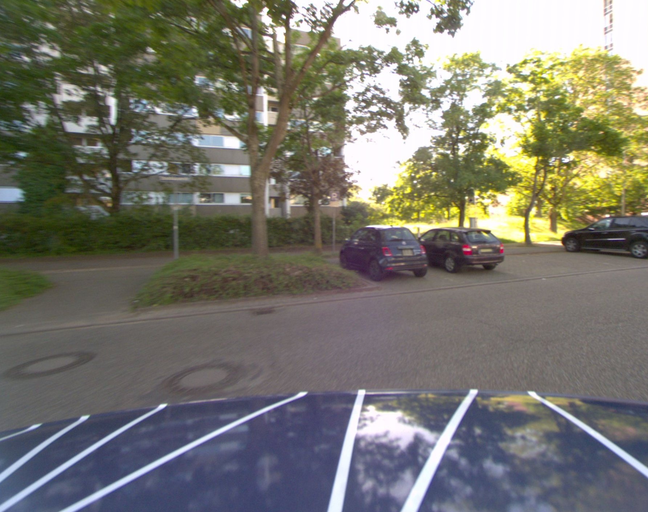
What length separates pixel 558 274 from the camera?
32.7 feet

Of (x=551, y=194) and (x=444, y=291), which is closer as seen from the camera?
(x=444, y=291)

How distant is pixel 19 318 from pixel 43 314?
1.13ft

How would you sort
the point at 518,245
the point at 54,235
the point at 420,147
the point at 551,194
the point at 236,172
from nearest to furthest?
the point at 54,235 < the point at 518,245 < the point at 420,147 < the point at 551,194 < the point at 236,172

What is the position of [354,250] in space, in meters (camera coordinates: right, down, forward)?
(1.01, -0.21, 10.16)

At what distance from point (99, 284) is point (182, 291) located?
4319 millimetres

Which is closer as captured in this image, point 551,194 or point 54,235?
point 54,235

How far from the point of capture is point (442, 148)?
21.4 metres

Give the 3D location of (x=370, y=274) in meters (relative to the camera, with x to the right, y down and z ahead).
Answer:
(1.34, 0.48, 9.20)

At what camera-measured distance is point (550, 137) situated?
1421cm

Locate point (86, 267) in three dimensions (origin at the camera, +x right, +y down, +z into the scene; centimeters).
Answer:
(-886, 33, 1385)

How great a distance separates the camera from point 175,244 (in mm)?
16786

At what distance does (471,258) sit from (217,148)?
3101 cm

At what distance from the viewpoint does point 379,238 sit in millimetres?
9071

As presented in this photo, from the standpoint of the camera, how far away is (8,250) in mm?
14771

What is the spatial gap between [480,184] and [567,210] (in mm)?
48179

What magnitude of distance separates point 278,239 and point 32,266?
31.4ft

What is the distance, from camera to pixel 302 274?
807cm

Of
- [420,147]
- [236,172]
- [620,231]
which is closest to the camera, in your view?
[620,231]

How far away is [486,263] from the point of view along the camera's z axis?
30.7 ft

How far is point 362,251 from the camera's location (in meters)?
9.67

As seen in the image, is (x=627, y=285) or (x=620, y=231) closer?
(x=627, y=285)

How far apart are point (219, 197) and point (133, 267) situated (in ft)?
74.5
